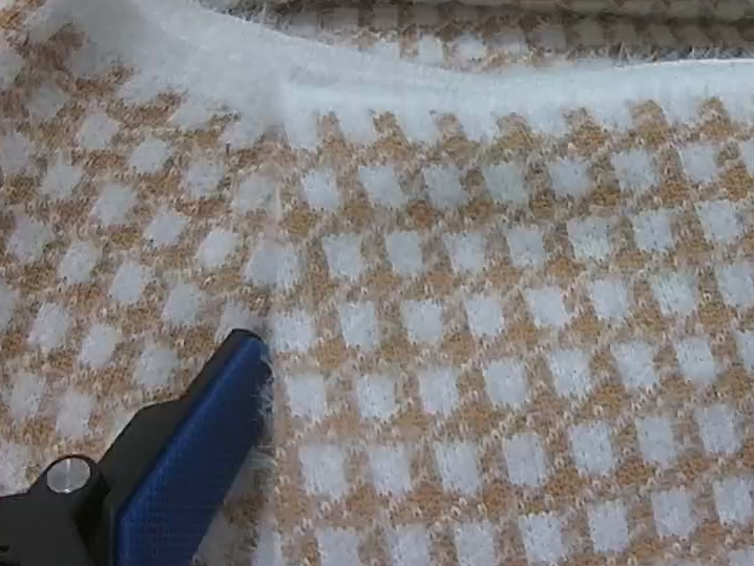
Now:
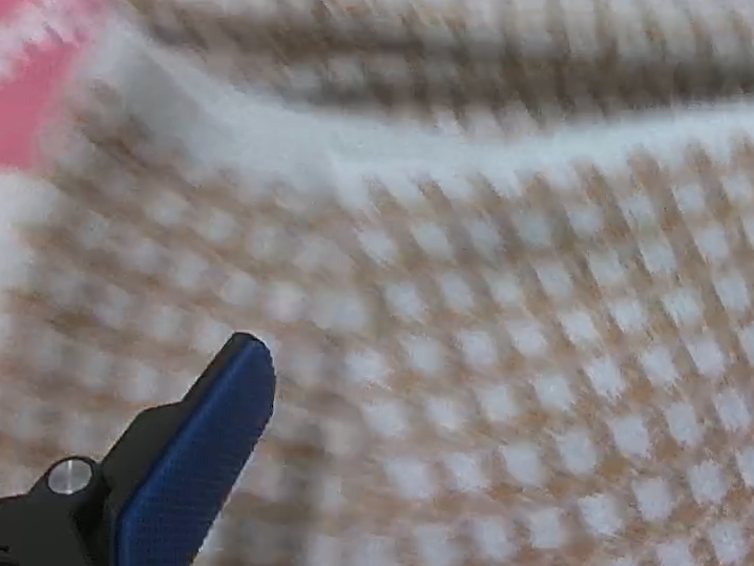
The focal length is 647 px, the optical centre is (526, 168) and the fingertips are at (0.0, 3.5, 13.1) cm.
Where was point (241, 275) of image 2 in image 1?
[170, 213]
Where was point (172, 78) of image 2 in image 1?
out of view
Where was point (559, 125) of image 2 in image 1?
[558, 63]
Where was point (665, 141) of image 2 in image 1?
[678, 90]
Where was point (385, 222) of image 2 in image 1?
[335, 162]
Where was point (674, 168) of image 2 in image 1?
[684, 123]
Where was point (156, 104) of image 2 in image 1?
[97, 11]
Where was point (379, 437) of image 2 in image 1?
[295, 417]
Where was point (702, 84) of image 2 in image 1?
[729, 28]
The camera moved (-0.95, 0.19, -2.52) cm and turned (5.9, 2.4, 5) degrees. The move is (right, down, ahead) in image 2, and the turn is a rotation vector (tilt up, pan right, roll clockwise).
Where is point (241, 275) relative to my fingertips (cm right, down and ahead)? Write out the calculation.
Match in image 1: (170, 213)
Lens distortion: too large to triangulate
Estimated depth ≈ 13.2 cm
Right of the camera ≈ -6.3 cm
Down from the camera ≈ 2.4 cm
From the fingertips = (right, down, depth) − fingertips = (-6.3, 2.4, 13.2) − (0.0, 3.5, 13.1) = (-6.3, -1.1, 0.1) cm
Would the fingertips close on that exact spot? no
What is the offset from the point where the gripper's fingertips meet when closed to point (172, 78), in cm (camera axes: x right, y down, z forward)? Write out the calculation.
Match in image 1: out of view, so can't triangulate
Estimated depth ≈ 15.5 cm
Right of the camera ≈ -9.6 cm
Down from the camera ≈ -2.4 cm
From the fingertips = (right, down, depth) − fingertips = (-9.6, -2.4, 15.5) − (0.0, 3.5, 13.1) = (-9.6, -5.9, 2.4) cm
Would the fingertips close on that exact spot? no
